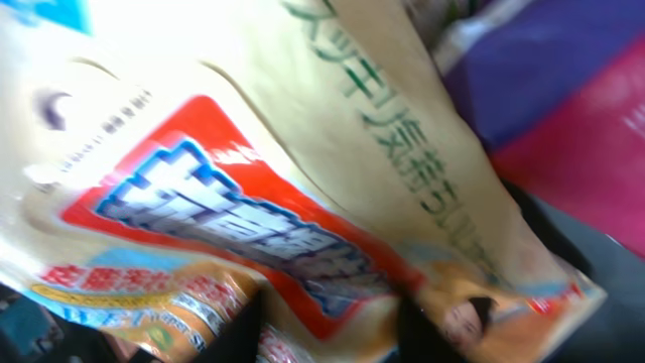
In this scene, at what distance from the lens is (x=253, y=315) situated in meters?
0.071

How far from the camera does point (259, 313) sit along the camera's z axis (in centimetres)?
7.2

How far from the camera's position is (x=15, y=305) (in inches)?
4.79

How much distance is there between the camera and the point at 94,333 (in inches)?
5.69

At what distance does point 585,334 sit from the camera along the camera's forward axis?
0.142 metres

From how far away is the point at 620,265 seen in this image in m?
0.132

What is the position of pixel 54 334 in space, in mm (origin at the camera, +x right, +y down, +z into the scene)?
(-109, 61, 131)

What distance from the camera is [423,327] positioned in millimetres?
66

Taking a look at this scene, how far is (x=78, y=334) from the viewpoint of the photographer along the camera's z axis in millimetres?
139

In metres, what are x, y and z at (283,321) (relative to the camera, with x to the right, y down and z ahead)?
(-0.012, 0.039, 0.092)

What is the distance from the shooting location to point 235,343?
0.062 metres
